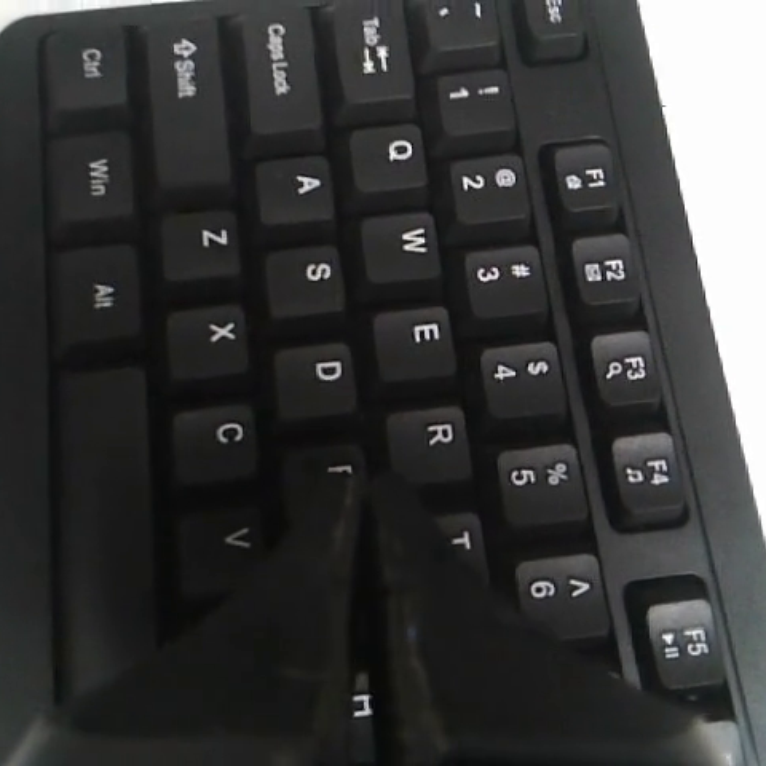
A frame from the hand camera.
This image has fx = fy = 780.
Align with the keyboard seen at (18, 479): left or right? left
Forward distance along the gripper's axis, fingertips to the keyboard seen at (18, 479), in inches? 1 in
